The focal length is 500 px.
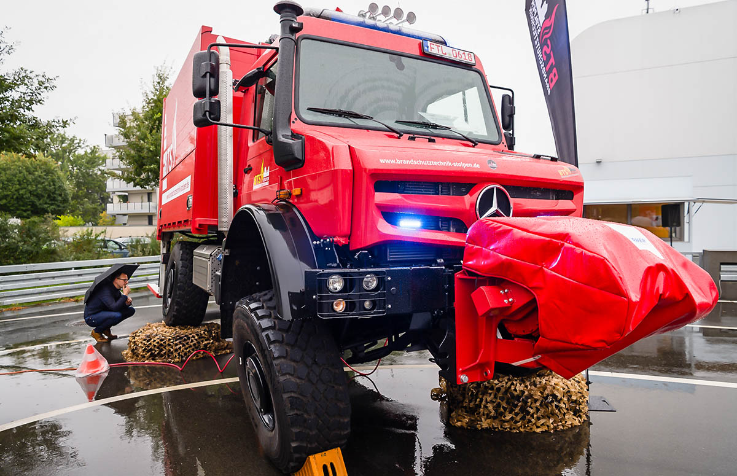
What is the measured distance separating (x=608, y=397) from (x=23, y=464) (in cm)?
481

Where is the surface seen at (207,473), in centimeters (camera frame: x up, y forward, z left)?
(-154, 326, 105)

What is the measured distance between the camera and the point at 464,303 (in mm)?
2674

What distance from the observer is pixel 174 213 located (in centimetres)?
661

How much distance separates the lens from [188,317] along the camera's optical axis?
21.4 ft

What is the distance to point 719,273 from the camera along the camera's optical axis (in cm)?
1225

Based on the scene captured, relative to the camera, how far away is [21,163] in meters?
32.3

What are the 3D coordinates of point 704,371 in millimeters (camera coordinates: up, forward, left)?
(-1482, 5551, -3733)

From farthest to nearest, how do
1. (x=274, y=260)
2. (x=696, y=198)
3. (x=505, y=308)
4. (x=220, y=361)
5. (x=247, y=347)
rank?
(x=696, y=198)
(x=220, y=361)
(x=247, y=347)
(x=274, y=260)
(x=505, y=308)

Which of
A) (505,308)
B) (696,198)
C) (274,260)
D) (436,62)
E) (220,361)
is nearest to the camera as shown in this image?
(505,308)

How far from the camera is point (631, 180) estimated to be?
613 inches

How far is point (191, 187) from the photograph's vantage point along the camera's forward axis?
5418mm

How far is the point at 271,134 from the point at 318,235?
3.33ft

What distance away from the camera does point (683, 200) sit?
14641 millimetres

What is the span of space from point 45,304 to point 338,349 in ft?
36.5

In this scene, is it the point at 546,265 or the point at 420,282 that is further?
the point at 420,282

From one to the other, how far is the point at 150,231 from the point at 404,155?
45.1 metres

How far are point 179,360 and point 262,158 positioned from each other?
10.9ft

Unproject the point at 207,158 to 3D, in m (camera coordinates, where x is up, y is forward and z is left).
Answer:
(0.84, 5.29, 1.70)

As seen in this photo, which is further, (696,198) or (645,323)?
(696,198)

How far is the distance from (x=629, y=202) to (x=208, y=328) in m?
13.5

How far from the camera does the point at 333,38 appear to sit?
3.75 meters

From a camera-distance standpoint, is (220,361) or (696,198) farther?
(696,198)
